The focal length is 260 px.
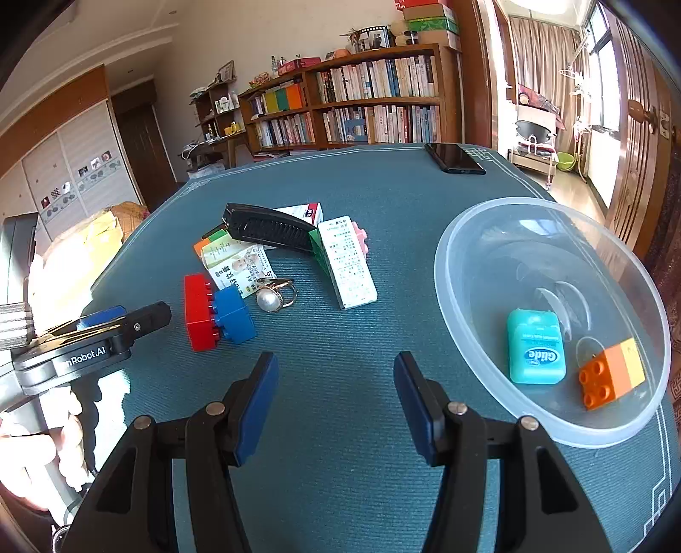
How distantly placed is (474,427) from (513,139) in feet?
10.752

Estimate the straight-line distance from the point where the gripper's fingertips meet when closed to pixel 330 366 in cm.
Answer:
3.5

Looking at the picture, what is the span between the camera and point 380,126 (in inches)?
44.31

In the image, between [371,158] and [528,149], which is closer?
[371,158]

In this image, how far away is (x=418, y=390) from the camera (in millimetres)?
85

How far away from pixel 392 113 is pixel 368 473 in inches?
53.37

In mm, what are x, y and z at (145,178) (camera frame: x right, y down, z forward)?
(-3340, -1976, 3395)

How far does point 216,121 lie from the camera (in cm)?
194.6

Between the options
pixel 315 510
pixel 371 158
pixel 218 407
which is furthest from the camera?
pixel 371 158

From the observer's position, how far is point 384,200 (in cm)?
30.8

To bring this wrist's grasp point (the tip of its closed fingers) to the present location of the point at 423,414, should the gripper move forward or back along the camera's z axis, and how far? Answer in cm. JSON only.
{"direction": "back", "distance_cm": 5.5}

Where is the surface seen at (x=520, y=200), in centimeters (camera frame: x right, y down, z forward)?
(17.6, -8.7, 19.3)

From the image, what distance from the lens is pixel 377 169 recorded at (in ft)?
1.300

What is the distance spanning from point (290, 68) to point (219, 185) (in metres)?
1.163

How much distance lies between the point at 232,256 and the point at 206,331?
0.062 m

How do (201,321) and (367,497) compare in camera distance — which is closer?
(367,497)

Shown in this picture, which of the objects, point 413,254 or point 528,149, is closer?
point 413,254

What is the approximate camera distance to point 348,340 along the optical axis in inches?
6.82

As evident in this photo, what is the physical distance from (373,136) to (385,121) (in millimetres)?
124

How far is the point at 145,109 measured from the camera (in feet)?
9.745

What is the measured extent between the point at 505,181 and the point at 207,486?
1.508ft

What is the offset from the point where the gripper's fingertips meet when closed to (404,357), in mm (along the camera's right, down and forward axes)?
(28, -9, -24)

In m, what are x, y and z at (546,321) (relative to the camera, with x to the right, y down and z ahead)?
(0.136, 0.020, 0.127)

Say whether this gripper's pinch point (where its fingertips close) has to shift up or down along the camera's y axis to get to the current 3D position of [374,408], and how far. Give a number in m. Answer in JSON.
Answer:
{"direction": "down", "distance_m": 0.030}

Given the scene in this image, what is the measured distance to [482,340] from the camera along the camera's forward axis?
14.9 cm

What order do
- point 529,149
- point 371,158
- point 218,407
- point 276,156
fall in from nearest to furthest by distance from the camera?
point 218,407
point 371,158
point 276,156
point 529,149

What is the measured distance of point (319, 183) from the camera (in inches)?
15.08
